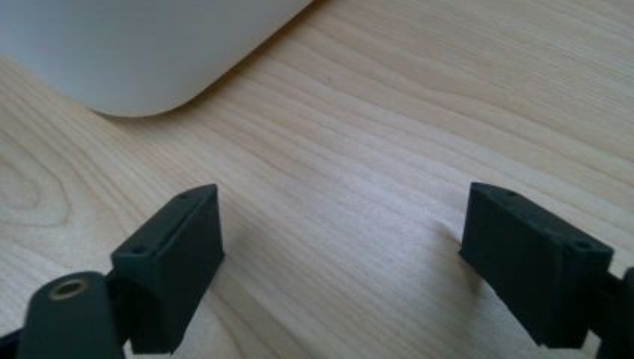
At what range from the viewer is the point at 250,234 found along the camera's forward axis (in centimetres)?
10.9

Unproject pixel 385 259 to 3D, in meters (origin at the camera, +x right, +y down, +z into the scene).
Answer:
(0.022, 0.026, 0.105)

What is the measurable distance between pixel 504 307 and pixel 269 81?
4.75 inches

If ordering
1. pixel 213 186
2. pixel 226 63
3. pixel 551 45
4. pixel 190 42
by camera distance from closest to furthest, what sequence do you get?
pixel 213 186, pixel 190 42, pixel 226 63, pixel 551 45

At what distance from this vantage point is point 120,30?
0.09m

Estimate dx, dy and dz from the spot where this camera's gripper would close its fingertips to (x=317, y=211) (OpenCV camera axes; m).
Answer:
(-0.008, 0.005, 0.000)

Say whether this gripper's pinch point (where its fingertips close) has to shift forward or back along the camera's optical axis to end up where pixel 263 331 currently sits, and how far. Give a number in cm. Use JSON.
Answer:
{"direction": "back", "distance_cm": 1.8}

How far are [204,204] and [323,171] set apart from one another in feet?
0.17

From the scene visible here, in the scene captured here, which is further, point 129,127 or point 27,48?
point 129,127

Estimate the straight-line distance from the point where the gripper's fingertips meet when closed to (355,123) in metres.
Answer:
0.04

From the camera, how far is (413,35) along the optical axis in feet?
0.51

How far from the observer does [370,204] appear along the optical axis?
114 millimetres

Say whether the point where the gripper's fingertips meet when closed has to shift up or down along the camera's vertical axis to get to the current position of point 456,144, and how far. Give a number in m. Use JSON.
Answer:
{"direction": "up", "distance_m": 0.020}

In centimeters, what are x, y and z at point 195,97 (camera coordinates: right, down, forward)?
(-5.2, -3.5, 13.8)

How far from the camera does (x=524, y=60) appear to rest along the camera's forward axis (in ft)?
0.49

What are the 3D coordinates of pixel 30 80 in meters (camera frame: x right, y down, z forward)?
(-0.125, -0.044, 0.142)

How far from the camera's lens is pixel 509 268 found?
0.236ft

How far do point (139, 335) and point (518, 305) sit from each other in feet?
0.26

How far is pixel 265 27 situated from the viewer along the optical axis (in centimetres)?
13.5

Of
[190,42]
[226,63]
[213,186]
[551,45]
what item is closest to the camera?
[213,186]

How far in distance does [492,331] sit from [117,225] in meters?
0.12

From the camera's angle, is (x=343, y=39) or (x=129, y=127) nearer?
(x=129, y=127)

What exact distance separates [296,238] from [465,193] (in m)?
0.06

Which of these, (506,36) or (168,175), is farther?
(506,36)

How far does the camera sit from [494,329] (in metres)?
0.10

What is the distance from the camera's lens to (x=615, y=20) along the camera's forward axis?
16.2 centimetres
